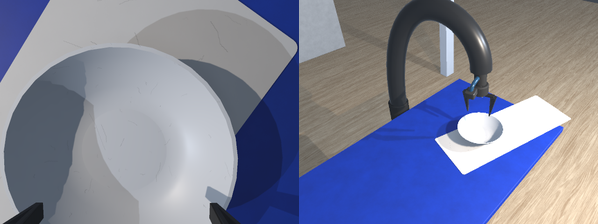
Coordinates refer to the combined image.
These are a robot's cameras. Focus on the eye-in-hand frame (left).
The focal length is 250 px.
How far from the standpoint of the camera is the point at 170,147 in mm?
221

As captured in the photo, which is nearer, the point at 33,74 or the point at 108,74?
the point at 108,74

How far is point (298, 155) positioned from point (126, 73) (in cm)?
17.3

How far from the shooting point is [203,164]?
0.207 metres

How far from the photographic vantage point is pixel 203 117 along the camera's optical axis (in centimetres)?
19.7

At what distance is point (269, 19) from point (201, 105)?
0.330 ft

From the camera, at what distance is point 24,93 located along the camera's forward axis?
180mm

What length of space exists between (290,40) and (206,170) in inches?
5.27

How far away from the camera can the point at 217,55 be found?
0.216 meters

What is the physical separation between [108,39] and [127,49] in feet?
0.158

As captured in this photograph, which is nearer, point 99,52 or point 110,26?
point 99,52

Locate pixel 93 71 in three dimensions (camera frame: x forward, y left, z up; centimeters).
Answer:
(19.5, 4.4, 3.3)

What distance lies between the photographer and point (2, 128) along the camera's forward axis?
0.226 meters

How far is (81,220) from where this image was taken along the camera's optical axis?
21.4cm

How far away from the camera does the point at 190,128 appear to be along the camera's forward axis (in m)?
0.209

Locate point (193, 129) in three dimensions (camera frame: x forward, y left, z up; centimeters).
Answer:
(20.8, -3.7, -1.4)

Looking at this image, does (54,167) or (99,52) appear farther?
(54,167)

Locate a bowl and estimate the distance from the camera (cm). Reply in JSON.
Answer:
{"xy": [119, 140], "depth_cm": 22.1}
